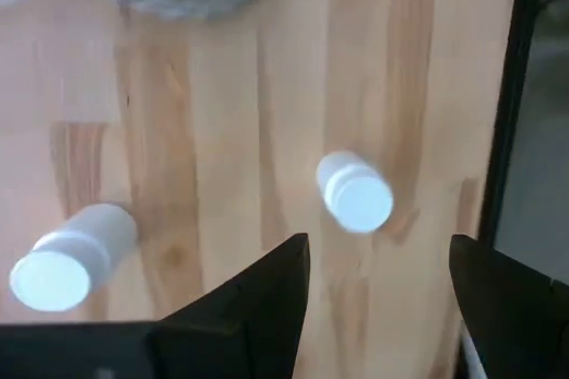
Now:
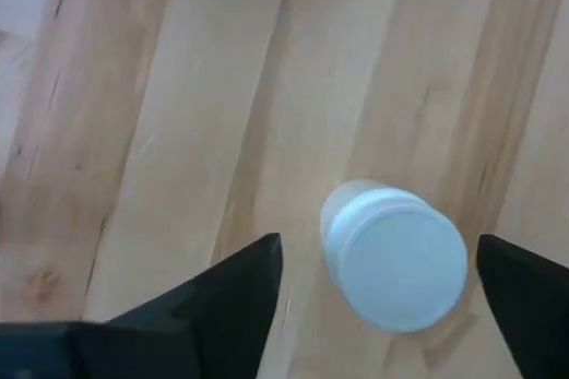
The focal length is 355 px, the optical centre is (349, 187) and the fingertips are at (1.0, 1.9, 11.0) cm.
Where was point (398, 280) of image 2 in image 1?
[359, 211]
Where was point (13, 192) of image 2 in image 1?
[140, 210]
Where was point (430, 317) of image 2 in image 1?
[376, 222]
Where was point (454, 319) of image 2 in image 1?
[404, 216]
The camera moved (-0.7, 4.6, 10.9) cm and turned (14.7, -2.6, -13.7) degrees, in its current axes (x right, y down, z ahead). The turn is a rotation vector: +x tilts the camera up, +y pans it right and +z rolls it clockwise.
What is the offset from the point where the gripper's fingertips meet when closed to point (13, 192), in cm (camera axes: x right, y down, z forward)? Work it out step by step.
In image 1: (140, 210)
Lens distortion: small
Without the rotation = (140, 210) rotated by (-14.7, 2.6, 13.7) degrees = (144, 252)
Shift in x = 144 - 13 = 131 px
Pixels from centre = 144 - 349 = -205 px
Depth = (focal length * move right - pixels from centre * move ahead) / shift = (355 * (-0.7) - (-205) * 10.9) / 131 = (-248.5 - (-2234.5)) / 131 = 1986 / 131 = 15.2 cm
Right of the camera ≈ -14.6 cm
Down from the camera ≈ 0.2 cm
From the fingertips = (right, down, depth) - fingertips = (-14.6, 0.2, 15.2) - (1.0, 1.9, 11.0) = (-15.6, -1.7, 4.2) cm
Would the fingertips close on that exact spot? no
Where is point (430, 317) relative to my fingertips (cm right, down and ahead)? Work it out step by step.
In image 1: (376, 222)
Lens distortion: small
Without the rotation = (376, 222) rotated by (-14.7, 2.6, 13.7) degrees = (373, 326)
Shift in x = 373 - 430 = -57 px
Pixels from centre = 373 - 349 = 24 px
Depth = (focal length * move right - pixels from centre * move ahead) / shift = (355 * (-0.7) - 24 * 10.9) / (-57) = (-248.5 - 261.6) / (-57) = -510.1 / (-57) = 8.9 cm
Right of the camera = (x - centre x) * depth / focal length = (430 - 349) * 8.9 / 355 = 2.0 cm
Down from the camera = (y - centre y) * depth / focal length = (317 - 187) * 8.9 / 355 = 3.3 cm
From the fingertips = (right, down, depth) - fingertips = (2.0, 3.3, 8.9) - (1.0, 1.9, 11.0) = (1.0, 1.4, -2.1) cm
Would the fingertips close on that exact spot? yes
